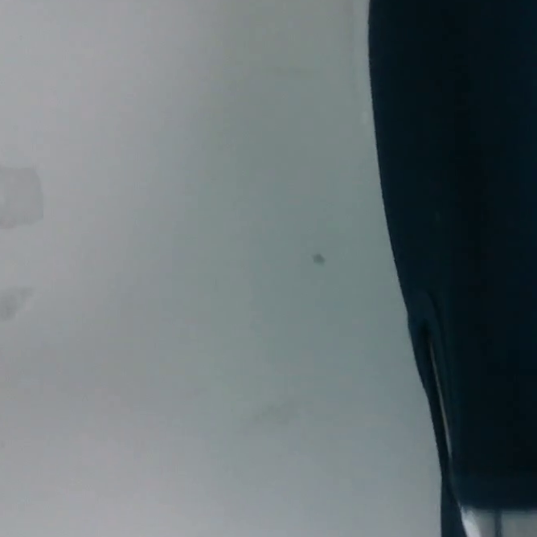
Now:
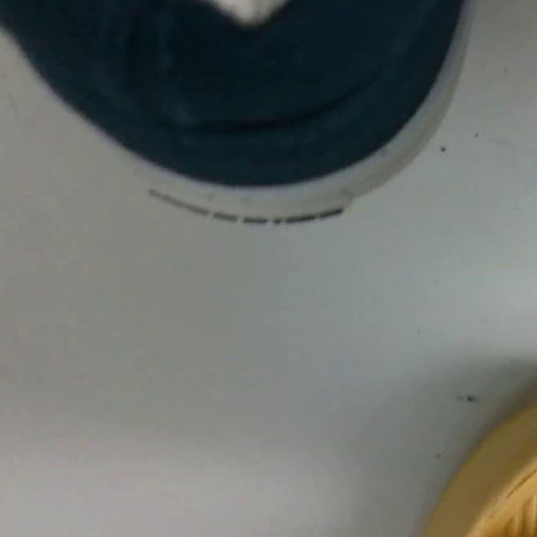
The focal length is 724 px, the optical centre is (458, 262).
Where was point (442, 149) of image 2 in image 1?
out of view
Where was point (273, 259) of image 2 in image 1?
out of view
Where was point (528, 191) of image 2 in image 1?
out of view
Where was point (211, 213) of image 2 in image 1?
out of view
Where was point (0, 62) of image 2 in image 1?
out of view
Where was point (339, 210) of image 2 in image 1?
out of view
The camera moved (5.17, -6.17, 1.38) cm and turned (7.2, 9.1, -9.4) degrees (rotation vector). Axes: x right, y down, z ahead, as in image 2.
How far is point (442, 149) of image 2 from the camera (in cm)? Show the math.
Match in image 1: out of view, so can't triangulate
Depth by eye ≈ 22.1 cm
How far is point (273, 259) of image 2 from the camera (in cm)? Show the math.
Match in image 1: out of view, so can't triangulate
Depth by eye ≈ 21.4 cm
